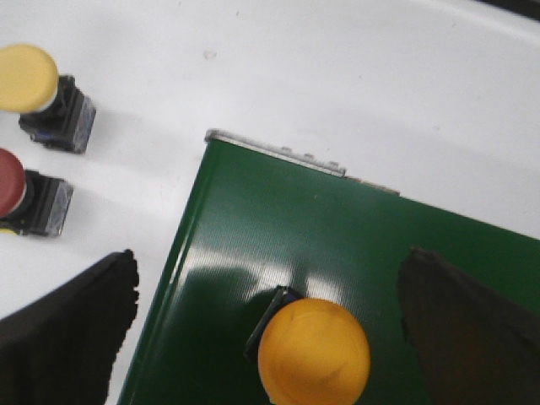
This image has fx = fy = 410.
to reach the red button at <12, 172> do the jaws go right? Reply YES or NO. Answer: NO
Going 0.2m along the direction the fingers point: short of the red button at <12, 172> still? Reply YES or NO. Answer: NO
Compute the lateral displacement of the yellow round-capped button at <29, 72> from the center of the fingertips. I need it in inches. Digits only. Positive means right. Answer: -4.8
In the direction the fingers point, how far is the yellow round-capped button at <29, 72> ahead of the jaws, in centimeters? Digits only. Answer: 12.7
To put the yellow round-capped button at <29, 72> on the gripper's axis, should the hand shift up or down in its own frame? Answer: up
